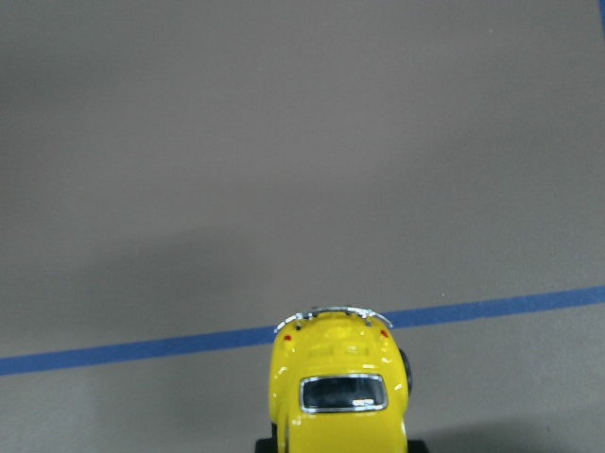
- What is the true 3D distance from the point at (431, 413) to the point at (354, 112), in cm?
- 18.0 cm.
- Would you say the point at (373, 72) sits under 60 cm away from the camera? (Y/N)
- Y.
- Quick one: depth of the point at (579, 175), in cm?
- 25.5 cm.
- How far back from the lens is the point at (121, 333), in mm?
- 252 mm.
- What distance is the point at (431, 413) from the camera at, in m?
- 0.250 m.
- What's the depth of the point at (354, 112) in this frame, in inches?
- 10.1 in.
